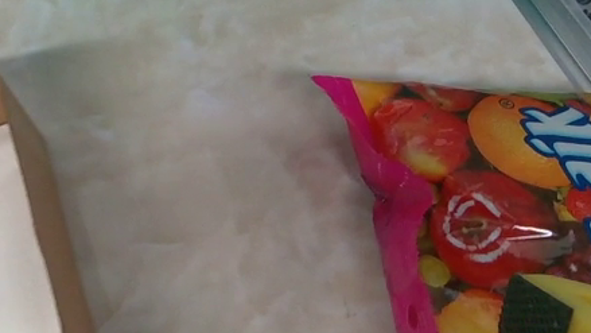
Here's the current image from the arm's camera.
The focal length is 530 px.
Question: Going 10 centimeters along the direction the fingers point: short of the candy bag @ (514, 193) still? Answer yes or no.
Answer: no

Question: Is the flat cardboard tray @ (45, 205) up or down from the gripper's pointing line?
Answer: Move down.

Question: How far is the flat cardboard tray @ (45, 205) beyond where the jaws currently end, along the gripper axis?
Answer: 9.6 centimeters in the pointing direction.

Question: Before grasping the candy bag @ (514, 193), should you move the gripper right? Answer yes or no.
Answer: yes

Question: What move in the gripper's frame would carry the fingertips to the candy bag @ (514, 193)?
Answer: It's 9.6 centimeters right, 3.8 centimeters down and 8.6 centimeters forward in the gripper's frame.

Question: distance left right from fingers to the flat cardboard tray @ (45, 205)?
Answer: I'd say 7.6 centimeters left.

